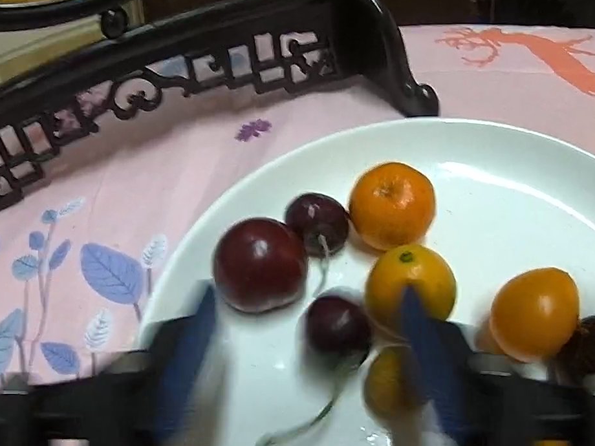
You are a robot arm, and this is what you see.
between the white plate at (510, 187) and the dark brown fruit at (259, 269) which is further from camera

the white plate

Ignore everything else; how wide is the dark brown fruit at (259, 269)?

3.8 cm

